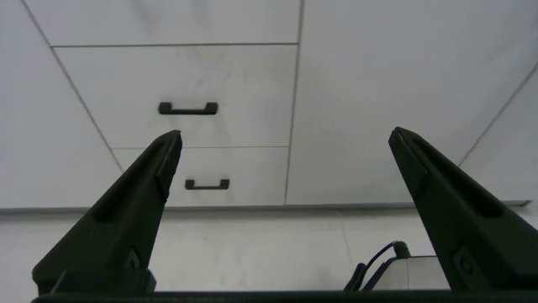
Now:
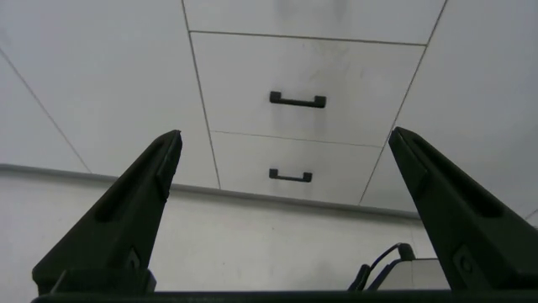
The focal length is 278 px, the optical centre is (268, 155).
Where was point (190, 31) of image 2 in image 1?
[52, 47]
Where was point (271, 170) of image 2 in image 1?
[187, 181]
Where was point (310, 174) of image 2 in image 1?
[227, 181]
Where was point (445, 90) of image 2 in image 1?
[330, 86]
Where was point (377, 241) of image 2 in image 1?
[309, 238]
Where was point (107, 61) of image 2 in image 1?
out of view
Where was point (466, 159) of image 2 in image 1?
[370, 149]
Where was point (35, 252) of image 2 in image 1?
out of view
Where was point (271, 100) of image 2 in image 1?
[162, 112]
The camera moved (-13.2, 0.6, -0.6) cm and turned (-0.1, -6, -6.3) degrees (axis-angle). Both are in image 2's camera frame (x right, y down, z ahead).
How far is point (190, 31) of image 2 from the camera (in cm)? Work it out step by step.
Same point in image 1: (52, 47)
Lens distortion: small
With the camera's turn undone = (52, 47) rotated by (0.1, 6, 6.3) degrees = (107, 34)
Shift in x = 107 - 190 = -83 px
Pixels from centre = 107 - 268 = -161 px
Depth = (focal length * move right - pixels from centre * move ahead) / shift = (278 * (-13.2) - (-161) * (-0.6)) / (-83) = (-3669.6 - 96.6) / (-83) = -3766.2 / (-83) = 45.4 cm
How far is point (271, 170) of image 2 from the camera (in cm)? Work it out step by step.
Same point in image 1: (187, 181)
Lens distortion: small
With the camera's turn undone = (187, 181) rotated by (0.1, 6, 6.3) degrees = (215, 173)
Shift in x = 215 - 271 = -56 px
Pixels from centre = 215 - 268 = -53 px
Depth = (focal length * move right - pixels from centre * move ahead) / shift = (278 * (-13.2) - (-53) * (-0.6)) / (-56) = (-3669.6 - 31.8) / (-56) = -3701.4 / (-56) = 66.1 cm
